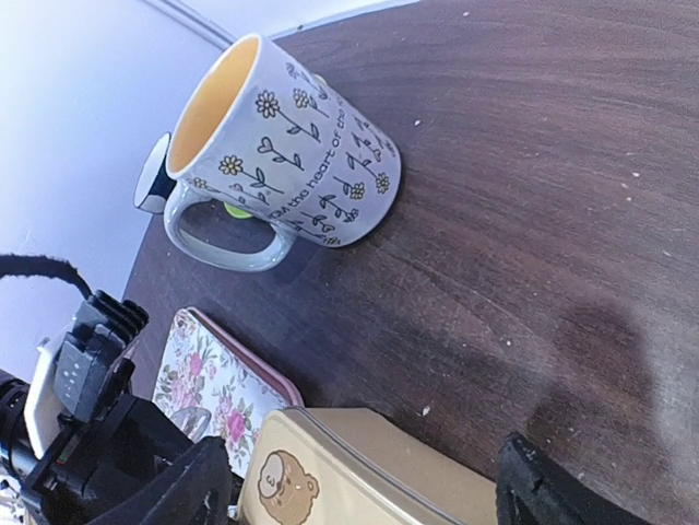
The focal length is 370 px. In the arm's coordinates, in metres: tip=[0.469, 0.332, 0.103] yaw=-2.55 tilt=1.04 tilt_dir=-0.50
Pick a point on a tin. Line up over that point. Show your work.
Tin: pixel (360, 459)
Where the gripper would land: (477, 440)
Error right in the image ≈ -0.028 m
Error up in the image ≈ -0.004 m
Image right, in the arm's axes = (cos(yaw), sin(yaw)) = (cos(-2.55), sin(-2.55)) = (-0.830, -0.558)
Image up, in the arm's axes = (-sin(yaw), cos(yaw)) = (0.558, -0.830)
Move = error right × image right + error up × image up = -0.028 × (-0.830, -0.558) + (-0.004) × (0.558, -0.830) = (0.021, 0.019) m
Goal = tip + move = (0.469, 0.332) + (0.021, 0.019) = (0.490, 0.351) m
Distance to move = √(0.021² + 0.019²) = 0.028 m
Lined up to begin with (within 0.02 m)? 0.028 ≥ 0.02, so no
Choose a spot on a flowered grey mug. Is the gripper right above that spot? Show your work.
Flowered grey mug: pixel (279, 142)
Where the gripper would land: (477, 440)
Error right in the image ≈ -0.036 m
Error up in the image ≈ 0.128 m
Image right, in the arm's axes = (cos(yaw), sin(yaw)) = (cos(-2.55), sin(-2.55)) = (-0.830, -0.558)
Image up, in the arm's axes = (-sin(yaw), cos(yaw)) = (0.558, -0.830)
Move = error right × image right + error up × image up = -0.036 × (-0.830, -0.558) + 0.128 × (0.558, -0.830) = (0.101, -0.086) m
Goal = tip + move = (0.469, 0.332) + (0.101, -0.086) = (0.570, 0.246) m
Distance to move = √(0.101² + (-0.086)²) = 0.133 m
Lined up (within 0.02 m)? 0.133 ≥ 0.02, so no
